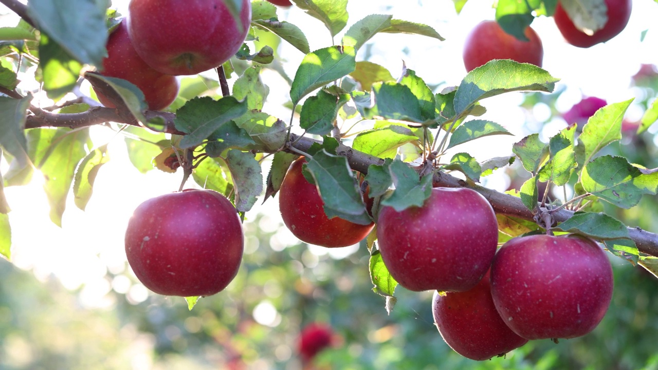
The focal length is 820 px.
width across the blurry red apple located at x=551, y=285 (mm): 77
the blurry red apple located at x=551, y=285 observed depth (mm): 524
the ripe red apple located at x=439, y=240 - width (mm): 75
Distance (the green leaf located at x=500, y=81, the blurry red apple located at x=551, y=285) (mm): 135
